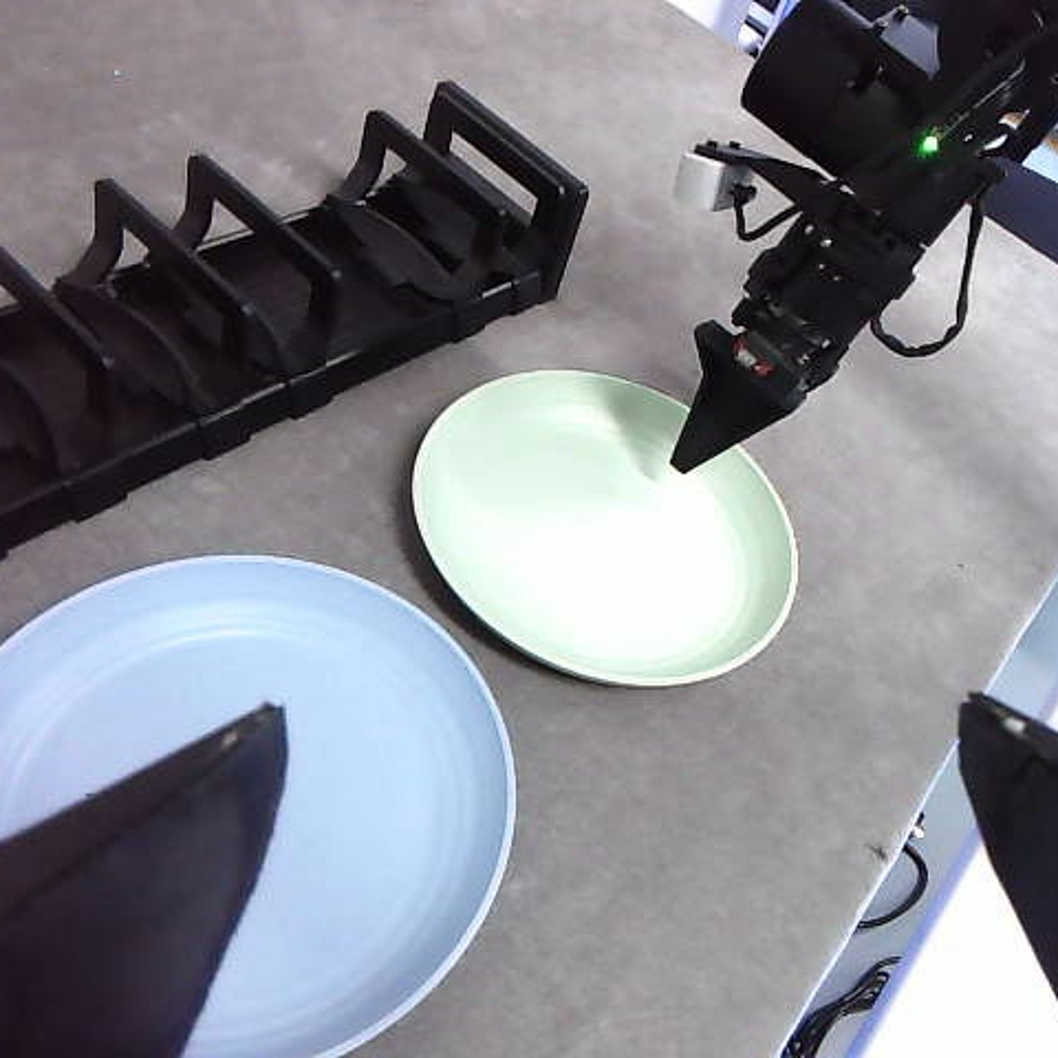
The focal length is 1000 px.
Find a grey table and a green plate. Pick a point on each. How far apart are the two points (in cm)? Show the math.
Grey table: at (895, 662), depth: about 52.9 cm
Green plate: at (563, 532), depth: about 51.0 cm
Gap in the image plane: about 18.8 cm
Depth gap = 52.9 - 51.0 = 1.9 cm
Distance = sqrt(gap in the image plane^2 + depth gap^2) = sqrt(18.8^2 + 1.9^2) = 18.9 cm
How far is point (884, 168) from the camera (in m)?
0.43
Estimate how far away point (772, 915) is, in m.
0.42
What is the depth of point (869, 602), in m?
0.55
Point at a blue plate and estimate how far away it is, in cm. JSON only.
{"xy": [355, 794], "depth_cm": 38.9}
